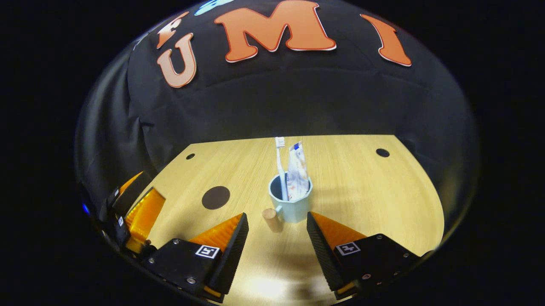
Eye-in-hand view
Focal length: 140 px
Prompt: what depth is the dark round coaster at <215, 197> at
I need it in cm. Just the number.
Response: 36

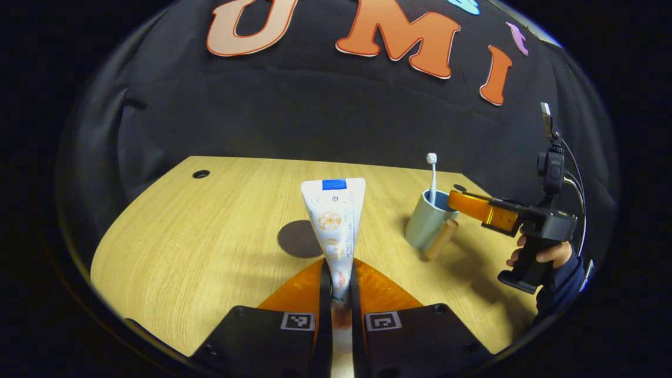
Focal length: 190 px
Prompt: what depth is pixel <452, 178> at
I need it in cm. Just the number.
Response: 72

